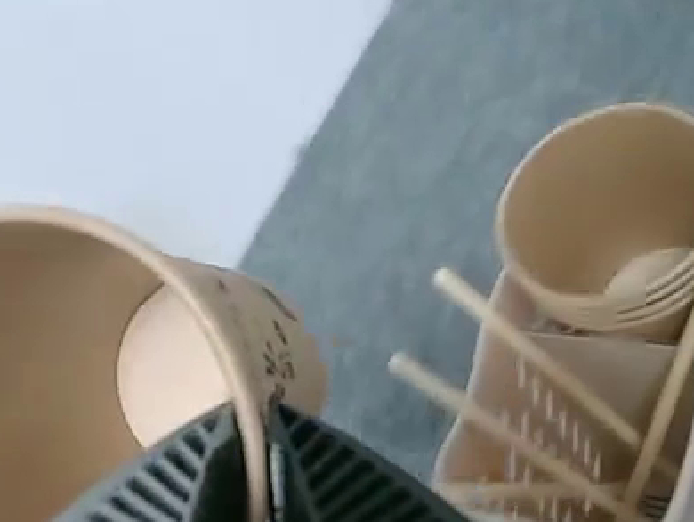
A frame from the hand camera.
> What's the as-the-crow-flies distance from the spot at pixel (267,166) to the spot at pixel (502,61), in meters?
That's roughly 0.205 meters.
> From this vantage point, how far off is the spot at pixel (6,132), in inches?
Looks like 19.1 inches.
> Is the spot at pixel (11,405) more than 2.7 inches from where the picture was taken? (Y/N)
Y
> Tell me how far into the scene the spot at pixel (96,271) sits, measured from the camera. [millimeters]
165 millimeters or so.
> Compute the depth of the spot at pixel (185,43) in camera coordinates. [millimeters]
Depth: 558 millimeters.
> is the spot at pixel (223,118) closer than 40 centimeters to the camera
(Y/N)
N
